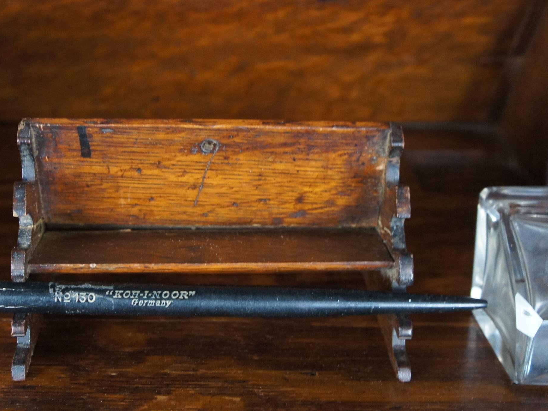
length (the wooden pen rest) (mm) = 135
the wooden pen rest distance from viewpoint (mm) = 473
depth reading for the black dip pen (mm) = 445
